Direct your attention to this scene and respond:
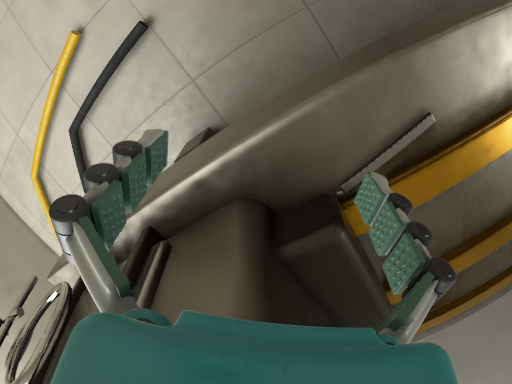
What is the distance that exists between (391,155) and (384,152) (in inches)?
0.50

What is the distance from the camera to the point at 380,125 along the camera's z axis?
13.15 inches

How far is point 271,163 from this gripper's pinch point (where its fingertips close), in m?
0.229

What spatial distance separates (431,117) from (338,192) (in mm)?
181

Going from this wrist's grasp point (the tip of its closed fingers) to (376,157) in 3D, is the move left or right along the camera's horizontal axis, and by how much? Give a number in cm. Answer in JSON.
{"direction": "right", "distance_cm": 16.8}

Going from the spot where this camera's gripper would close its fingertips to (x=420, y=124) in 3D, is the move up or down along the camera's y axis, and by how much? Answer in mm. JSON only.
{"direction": "up", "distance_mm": 82}

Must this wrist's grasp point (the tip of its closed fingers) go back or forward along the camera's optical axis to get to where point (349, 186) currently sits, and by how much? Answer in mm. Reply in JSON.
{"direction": "forward", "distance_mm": 231}

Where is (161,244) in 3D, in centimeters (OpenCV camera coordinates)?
(-15.7, 8.7, 41.4)

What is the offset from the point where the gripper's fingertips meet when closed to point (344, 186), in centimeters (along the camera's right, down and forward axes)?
(12.6, 0.6, 23.1)

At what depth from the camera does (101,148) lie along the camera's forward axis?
51.34 inches

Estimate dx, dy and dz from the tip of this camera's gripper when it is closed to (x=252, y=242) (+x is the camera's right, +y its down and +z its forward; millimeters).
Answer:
(-11, 78, 183)

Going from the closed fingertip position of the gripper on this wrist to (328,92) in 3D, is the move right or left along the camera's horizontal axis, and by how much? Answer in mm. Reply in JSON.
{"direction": "right", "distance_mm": 87}

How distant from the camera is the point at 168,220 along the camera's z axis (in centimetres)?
44.5

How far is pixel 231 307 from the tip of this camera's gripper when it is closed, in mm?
169

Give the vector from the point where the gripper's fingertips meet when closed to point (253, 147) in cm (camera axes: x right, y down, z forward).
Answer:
(-1.0, -4.7, 21.4)

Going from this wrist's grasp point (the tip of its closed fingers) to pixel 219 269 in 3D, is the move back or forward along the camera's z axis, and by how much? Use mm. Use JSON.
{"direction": "forward", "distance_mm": 156}

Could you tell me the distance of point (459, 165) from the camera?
1.075ft

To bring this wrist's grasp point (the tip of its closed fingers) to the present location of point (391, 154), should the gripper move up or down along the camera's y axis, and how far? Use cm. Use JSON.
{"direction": "up", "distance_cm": 4.0}

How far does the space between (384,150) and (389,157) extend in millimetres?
13

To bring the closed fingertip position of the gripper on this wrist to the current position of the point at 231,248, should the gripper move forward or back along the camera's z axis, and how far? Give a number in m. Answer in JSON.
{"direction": "forward", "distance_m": 0.177}
